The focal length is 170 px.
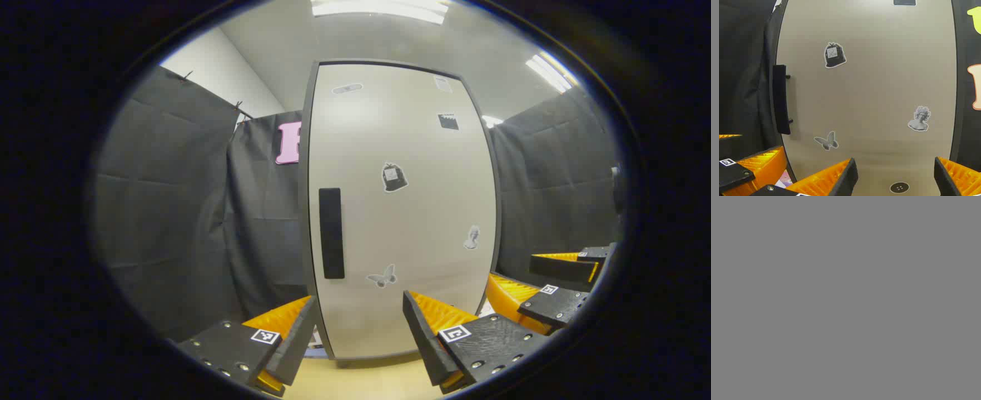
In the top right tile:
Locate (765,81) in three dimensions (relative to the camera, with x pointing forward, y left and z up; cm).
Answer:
(82.6, 49.2, 9.0)

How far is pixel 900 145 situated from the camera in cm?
28.0

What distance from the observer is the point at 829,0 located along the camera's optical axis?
0.274 m

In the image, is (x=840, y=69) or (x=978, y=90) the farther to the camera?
(x=978, y=90)

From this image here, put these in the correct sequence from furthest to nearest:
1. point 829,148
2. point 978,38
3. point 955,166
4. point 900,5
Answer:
point 978,38 > point 829,148 > point 900,5 > point 955,166

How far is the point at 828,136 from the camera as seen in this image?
31.2cm

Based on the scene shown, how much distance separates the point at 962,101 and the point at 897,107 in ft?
0.400

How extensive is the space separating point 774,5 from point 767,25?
20.0 centimetres

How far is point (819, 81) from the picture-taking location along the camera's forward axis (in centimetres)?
29.8

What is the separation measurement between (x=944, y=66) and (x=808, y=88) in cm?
25.6

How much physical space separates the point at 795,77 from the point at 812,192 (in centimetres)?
25.7

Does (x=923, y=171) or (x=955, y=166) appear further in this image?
(x=923, y=171)

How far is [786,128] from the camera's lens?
0.996 ft

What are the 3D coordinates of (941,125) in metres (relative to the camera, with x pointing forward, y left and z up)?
(0.255, -0.163, -0.061)

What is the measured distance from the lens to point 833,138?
0.310m

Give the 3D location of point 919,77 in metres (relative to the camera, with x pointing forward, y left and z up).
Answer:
(0.253, -0.118, 0.040)

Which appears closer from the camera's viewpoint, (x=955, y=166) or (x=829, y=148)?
(x=955, y=166)

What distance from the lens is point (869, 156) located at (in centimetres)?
29.8

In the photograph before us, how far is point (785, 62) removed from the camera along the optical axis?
310mm

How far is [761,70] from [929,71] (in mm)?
886

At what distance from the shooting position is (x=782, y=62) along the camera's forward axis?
313 mm

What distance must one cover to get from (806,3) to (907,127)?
1.166 ft

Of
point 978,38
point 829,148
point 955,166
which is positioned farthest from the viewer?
point 978,38
